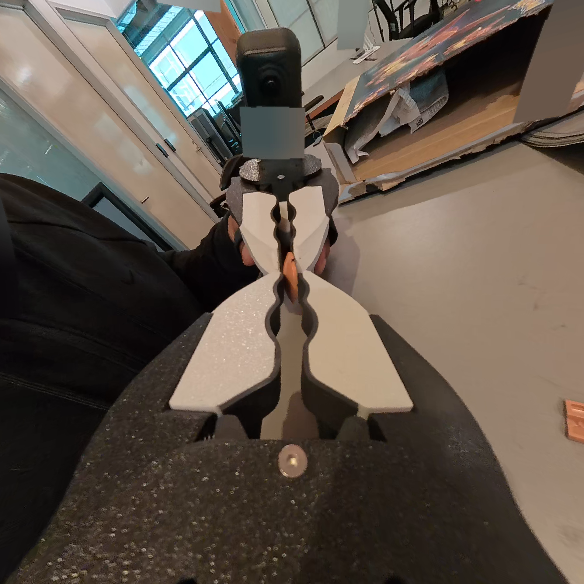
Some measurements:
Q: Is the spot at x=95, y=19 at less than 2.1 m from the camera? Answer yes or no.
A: No.
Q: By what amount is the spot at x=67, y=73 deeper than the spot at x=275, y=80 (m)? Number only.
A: 1.98
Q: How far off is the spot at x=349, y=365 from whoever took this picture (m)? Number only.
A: 0.08
